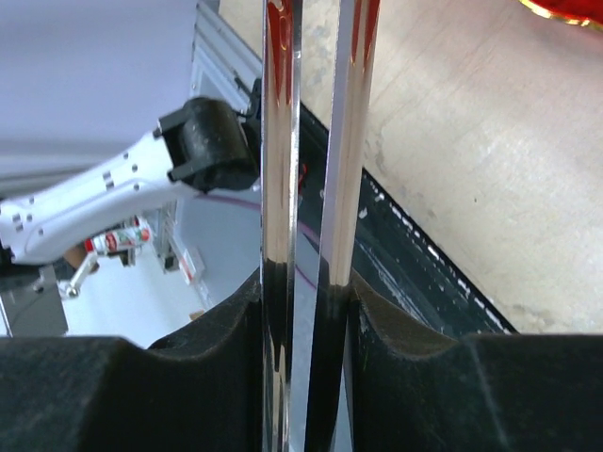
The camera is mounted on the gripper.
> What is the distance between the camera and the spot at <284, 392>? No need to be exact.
11 centimeters
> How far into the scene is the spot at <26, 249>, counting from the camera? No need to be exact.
37 centimeters
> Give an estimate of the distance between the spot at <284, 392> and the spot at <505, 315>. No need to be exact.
24 centimeters
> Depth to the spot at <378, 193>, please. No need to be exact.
37 centimeters
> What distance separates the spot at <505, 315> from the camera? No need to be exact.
29 centimeters
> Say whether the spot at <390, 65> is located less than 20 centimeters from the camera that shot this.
No
